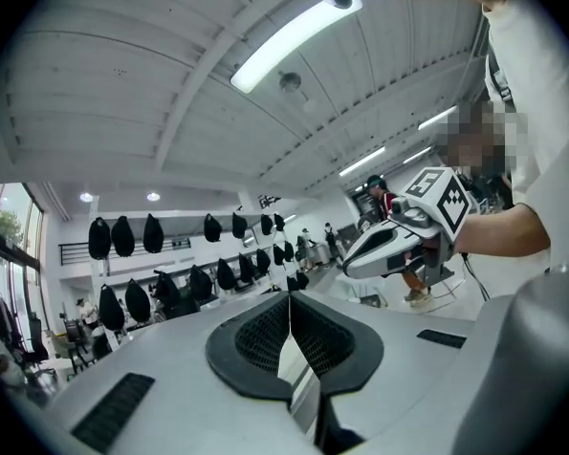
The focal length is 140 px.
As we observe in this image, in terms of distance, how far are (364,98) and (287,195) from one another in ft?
8.609

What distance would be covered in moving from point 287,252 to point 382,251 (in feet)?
5.600

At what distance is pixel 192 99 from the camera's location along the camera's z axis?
0.985 metres

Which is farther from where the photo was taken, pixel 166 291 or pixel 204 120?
pixel 204 120

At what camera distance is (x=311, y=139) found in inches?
86.48

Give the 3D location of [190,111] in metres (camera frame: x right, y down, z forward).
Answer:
(-0.987, -1.203, 1.093)

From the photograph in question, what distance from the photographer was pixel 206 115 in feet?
4.016

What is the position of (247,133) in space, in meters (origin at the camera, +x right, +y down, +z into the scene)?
(-0.512, -1.281, 1.717)

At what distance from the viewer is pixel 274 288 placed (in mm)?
1479

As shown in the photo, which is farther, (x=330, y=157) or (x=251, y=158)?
(x=330, y=157)

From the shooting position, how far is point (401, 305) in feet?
4.509

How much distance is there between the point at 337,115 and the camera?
6.089 ft

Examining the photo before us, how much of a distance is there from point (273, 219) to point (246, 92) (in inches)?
58.08

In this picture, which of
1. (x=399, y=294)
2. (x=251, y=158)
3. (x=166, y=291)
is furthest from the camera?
(x=251, y=158)

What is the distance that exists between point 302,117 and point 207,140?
133.9 centimetres

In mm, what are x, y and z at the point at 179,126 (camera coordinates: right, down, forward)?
(-1180, -1112, 1192)

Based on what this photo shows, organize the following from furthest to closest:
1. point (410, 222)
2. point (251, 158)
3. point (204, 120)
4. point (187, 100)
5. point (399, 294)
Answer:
point (251, 158)
point (399, 294)
point (204, 120)
point (187, 100)
point (410, 222)

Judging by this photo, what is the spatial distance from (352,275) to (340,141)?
318.1 centimetres

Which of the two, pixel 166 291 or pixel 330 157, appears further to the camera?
pixel 330 157

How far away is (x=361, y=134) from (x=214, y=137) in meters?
2.822

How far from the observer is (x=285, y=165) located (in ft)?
8.482

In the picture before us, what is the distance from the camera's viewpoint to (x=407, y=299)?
1369mm

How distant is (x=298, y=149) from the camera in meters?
2.363
